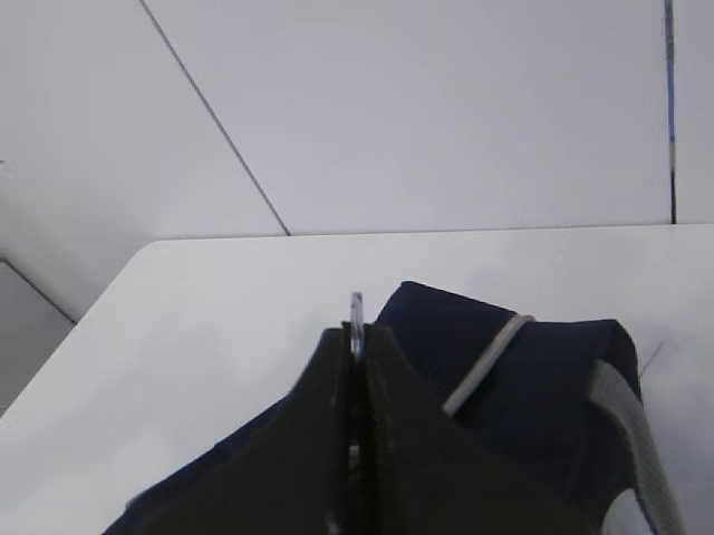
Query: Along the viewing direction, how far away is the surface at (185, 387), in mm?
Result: 548
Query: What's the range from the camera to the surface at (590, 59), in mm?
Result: 400
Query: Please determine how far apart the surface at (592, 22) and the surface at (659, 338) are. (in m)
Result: 0.23
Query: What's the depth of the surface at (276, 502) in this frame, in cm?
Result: 6
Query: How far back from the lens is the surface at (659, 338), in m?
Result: 0.40
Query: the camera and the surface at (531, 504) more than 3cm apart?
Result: Yep.
